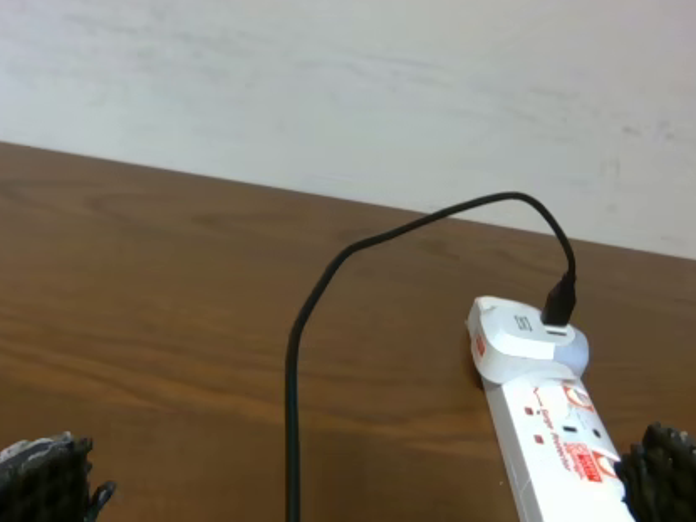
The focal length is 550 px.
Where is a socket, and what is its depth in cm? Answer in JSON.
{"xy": [562, 464], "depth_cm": 29.3}
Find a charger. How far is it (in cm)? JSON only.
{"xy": [294, 407], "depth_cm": 32.7}
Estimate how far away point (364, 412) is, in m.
0.33
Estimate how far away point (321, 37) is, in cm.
53.7
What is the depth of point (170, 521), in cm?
25.3
